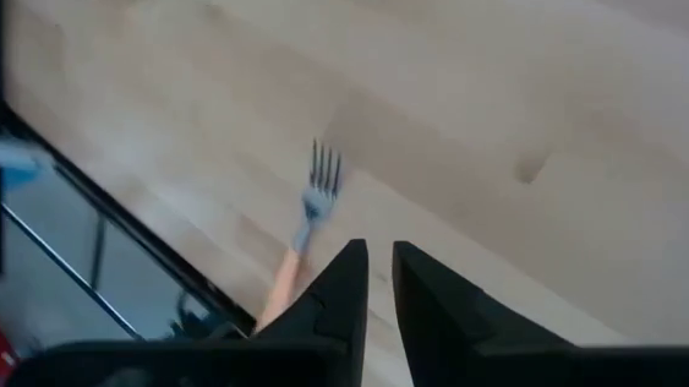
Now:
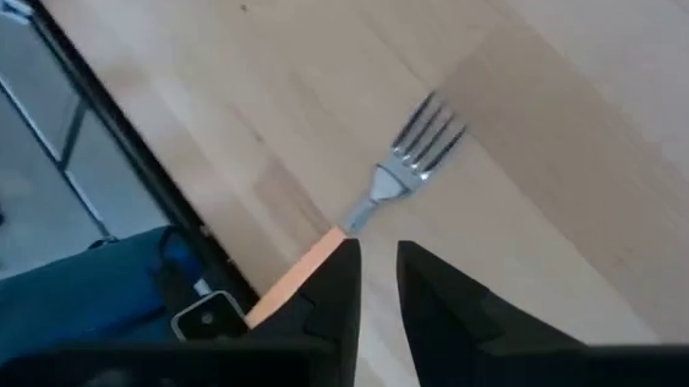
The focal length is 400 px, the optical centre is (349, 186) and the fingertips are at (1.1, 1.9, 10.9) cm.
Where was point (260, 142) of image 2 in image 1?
[230, 208]
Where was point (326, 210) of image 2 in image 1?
[282, 240]
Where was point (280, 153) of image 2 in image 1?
[245, 211]
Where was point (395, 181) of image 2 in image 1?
[318, 206]
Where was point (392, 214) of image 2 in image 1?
[323, 230]
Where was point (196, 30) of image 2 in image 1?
[169, 141]
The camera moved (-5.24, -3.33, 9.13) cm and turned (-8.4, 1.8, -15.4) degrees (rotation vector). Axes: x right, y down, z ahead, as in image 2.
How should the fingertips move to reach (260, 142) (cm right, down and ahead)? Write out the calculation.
In image 1: (230, 208)
Lens distortion: small
With the camera's turn undone = (230, 208) rotated by (8.4, -1.8, 15.4) degrees = (222, 115)
Disparity in x = 222 - 260 = -38 px
Pixels from centre = 222 - 349 = -127 px
Depth = (focal length * move right - pixels from centre * move ahead) / disparity = (400 * (-5.24) - (-127) * 9.13) / (-38) = (-2096 - (-1159.51)) / (-38) = -936.49 / (-38) = 24.6 cm
Right of the camera = (x - centre x) * depth / focal length = (260 - 349) * 24.6 / 400 = -5.5 cm
Down from the camera = (y - centre y) * depth / focal length = (142 - 186) * 24.6 / 400 = -2.7 cm
From the fingertips = (right, down, depth) - fingertips = (-5.5, -2.7, 24.6) - (1.1, 1.9, 10.9) = (-6.6, -4.6, 13.7) cm
Between the fingers? no
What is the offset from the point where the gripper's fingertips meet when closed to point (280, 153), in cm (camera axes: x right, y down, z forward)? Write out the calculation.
In image 1: (245, 211)
Lens distortion: small
With the camera's turn undone = (245, 211) rotated by (8.4, -1.8, 15.4) degrees = (236, 122)
Disparity in x = 236 - 280 = -44 px
Pixels from centre = 236 - 349 = -113 px
Depth = (focal length * move right - pixels from centre * move ahead) / disparity = (400 * (-5.24) - (-113) * 9.13) / (-44) = (-2096 - (-1031.69)) / (-44) = -1064.31 / (-44) = 24.2 cm
Right of the camera = (x - centre x) * depth / focal length = (280 - 349) * 24.2 / 400 = -4.2 cm
Down from the camera = (y - centre y) * depth / focal length = (153 - 186) * 24.2 / 400 = -2.0 cm
From the fingertips = (right, down, depth) - fingertips = (-4.2, -2.0, 24.2) - (1.1, 1.9, 10.9) = (-5.3, -3.9, 13.3) cm
Between the fingers? no
